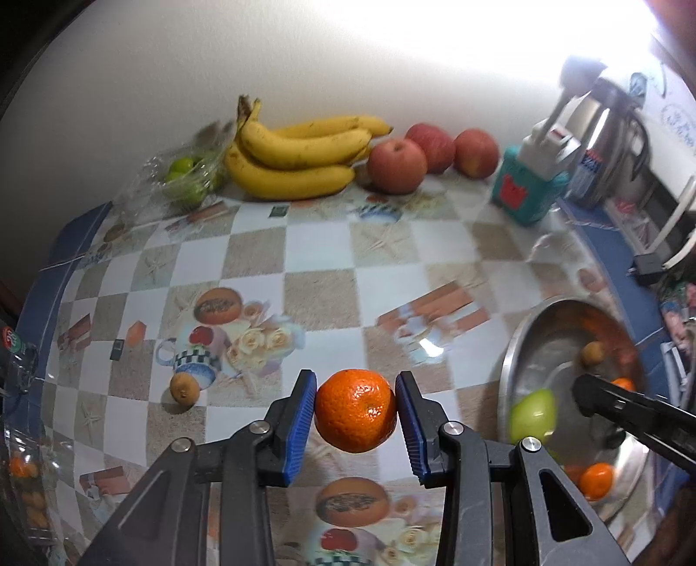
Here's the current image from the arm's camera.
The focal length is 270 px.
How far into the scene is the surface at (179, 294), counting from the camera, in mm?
232
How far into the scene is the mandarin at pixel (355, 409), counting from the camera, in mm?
104
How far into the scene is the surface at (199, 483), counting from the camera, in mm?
60
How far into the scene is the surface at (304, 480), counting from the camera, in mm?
157
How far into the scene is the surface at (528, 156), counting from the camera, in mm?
214
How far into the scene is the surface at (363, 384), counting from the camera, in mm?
111
